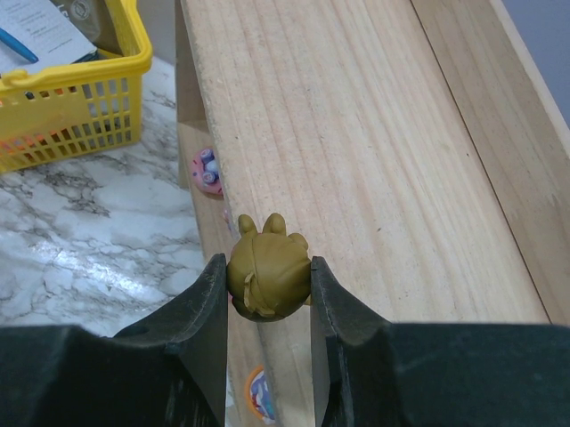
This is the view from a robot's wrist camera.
Question: Report fingertip-to-small round olive-brown plastic toy range. Use millimeters. Answer in a sentence.
Answer: The gap between the jaw tips and the small round olive-brown plastic toy is about 18 mm.

